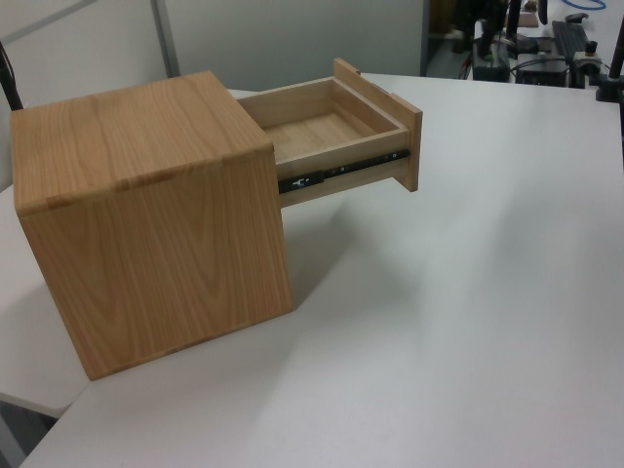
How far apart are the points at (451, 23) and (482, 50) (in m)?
0.124
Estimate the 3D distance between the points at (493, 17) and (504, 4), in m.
0.043
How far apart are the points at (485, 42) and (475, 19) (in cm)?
9.6
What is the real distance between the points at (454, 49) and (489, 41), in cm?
10.1
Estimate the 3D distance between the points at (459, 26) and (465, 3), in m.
0.038
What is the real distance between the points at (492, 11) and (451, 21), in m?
0.095
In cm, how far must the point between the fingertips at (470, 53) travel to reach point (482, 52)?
4.4
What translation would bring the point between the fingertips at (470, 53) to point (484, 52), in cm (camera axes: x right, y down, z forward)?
3.3, -1.0, 2.7
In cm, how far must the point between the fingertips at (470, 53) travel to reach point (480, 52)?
4.4
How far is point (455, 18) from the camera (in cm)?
103.8
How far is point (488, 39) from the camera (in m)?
1.119
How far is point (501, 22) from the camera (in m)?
1.116
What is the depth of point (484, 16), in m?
1.065
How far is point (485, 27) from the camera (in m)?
1.118
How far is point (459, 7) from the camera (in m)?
1.025
